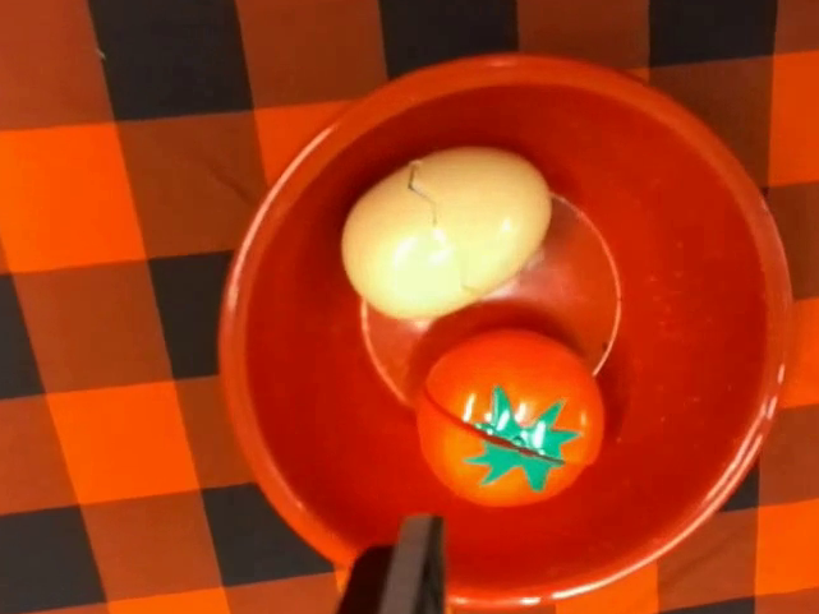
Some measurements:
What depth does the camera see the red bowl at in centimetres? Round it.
30
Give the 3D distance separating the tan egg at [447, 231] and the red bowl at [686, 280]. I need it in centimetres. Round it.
8
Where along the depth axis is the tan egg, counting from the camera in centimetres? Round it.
27
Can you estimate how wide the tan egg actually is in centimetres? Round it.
4
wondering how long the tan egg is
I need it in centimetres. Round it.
6
